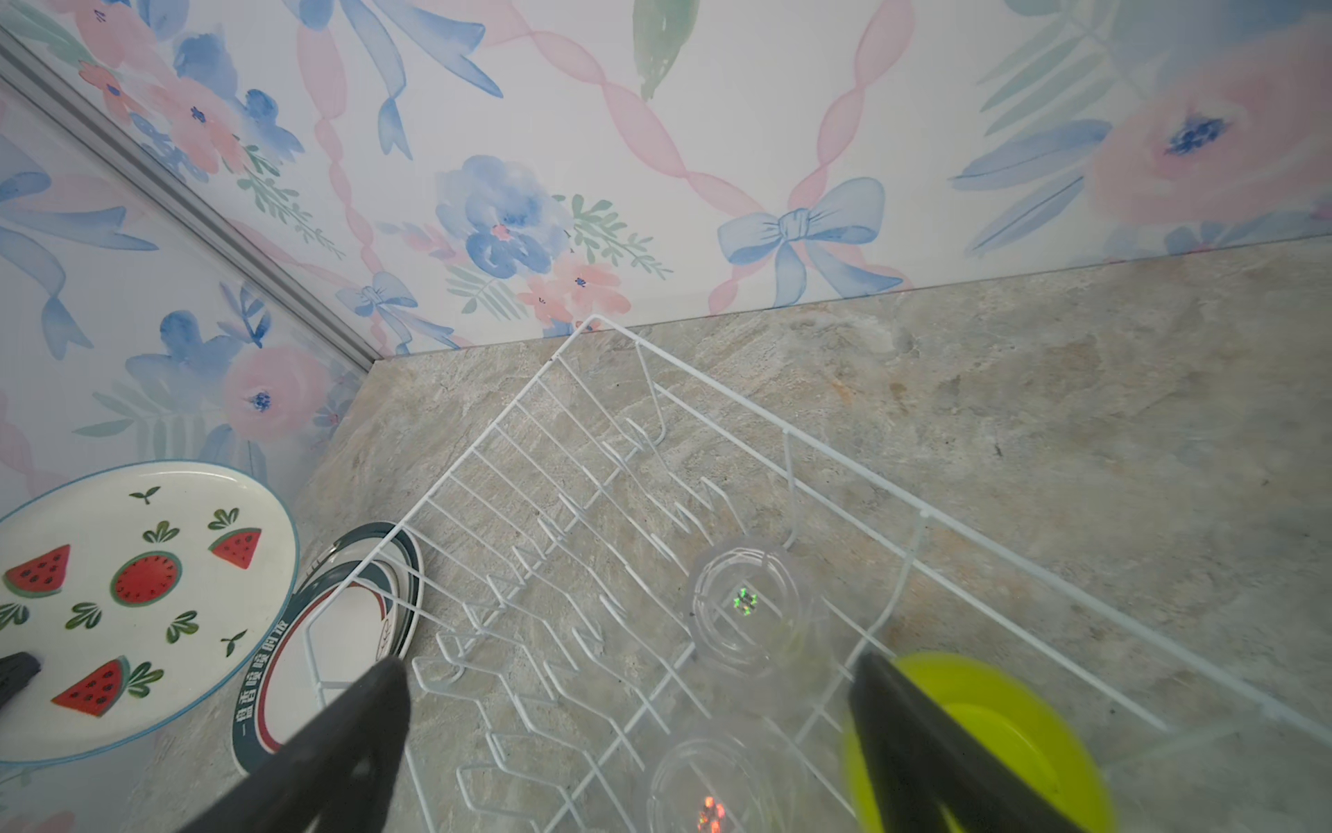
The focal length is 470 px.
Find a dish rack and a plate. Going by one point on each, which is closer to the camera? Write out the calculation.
Dish rack: at (626, 464), depth ≈ 45.4 cm
Plate: at (150, 557), depth ≈ 36.7 cm
Depths: 36.7 < 45.4
Closer: plate
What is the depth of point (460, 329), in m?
0.673
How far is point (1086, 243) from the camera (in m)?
0.376
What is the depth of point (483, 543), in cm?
46.5
